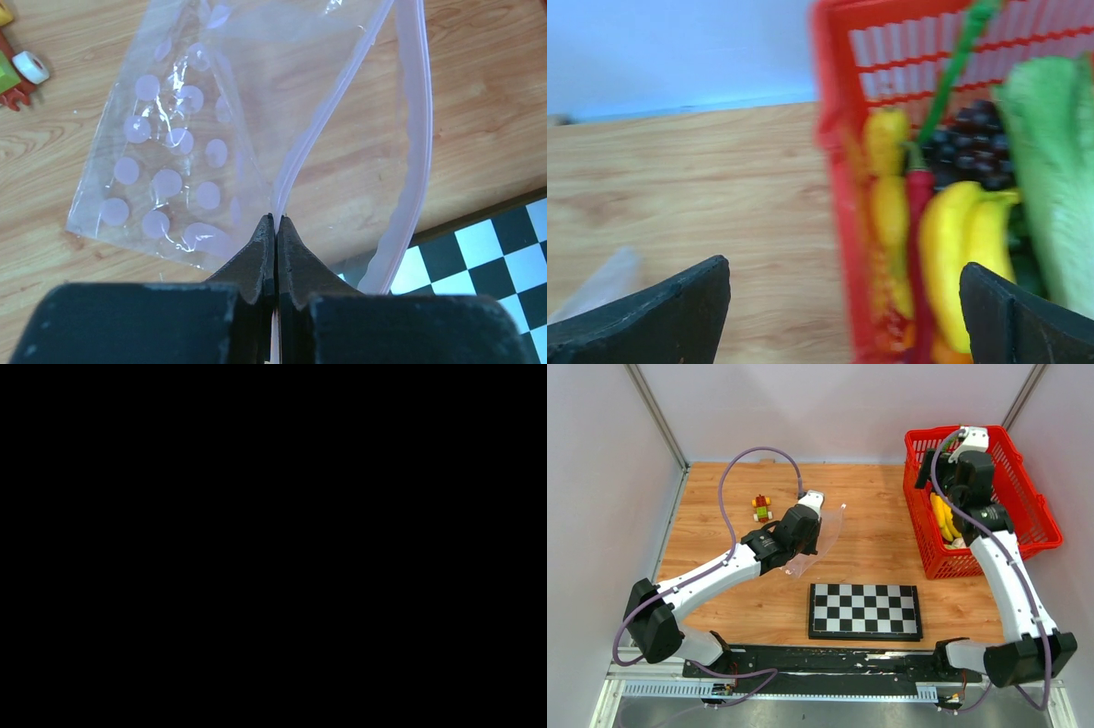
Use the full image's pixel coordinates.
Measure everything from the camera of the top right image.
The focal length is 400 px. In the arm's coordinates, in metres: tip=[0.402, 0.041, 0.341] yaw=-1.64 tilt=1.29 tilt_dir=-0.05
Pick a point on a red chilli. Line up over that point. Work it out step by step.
Red chilli: at (917, 211)
Spot straight below the gripper: (864, 311)
Offset right in the image ≈ 0.042 m
Offset up in the image ≈ 0.107 m
Image right, in the arm's axes = (cos(yaw), sin(yaw)) = (cos(-1.64), sin(-1.64)) = (-0.069, -0.998)
Image up, in the arm's axes = (-sin(yaw), cos(yaw)) = (0.998, -0.069)
Move = offset right × image right + offset up × image up = 0.042 × (-0.069, -0.998) + 0.107 × (0.998, -0.069) = (0.104, -0.049) m
Target = tip + move = (0.402, 0.041) + (0.104, -0.049) = (0.506, -0.008) m
Length of the move = √(0.104² + (-0.049)²) = 0.115 m
Lined up before moving (within 0.02 m)? 0.115 ≥ 0.02, so no
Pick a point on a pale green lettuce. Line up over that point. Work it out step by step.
Pale green lettuce: at (1062, 183)
Spot straight below the gripper: (864, 311)
Offset right in the image ≈ 0.156 m
Offset up in the image ≈ 0.110 m
Image right, in the arm's axes = (cos(yaw), sin(yaw)) = (cos(-1.64), sin(-1.64)) = (-0.069, -0.998)
Image up, in the arm's axes = (-sin(yaw), cos(yaw)) = (0.998, -0.069)
Move = offset right × image right + offset up × image up = 0.156 × (-0.069, -0.998) + 0.110 × (0.998, -0.069) = (0.099, -0.163) m
Target = tip + move = (0.402, 0.041) + (0.099, -0.163) = (0.501, -0.122) m
Length of the move = √(0.099² + (-0.163)²) = 0.191 m
Lined up before moving (within 0.02 m)? 0.191 ≥ 0.02, so no
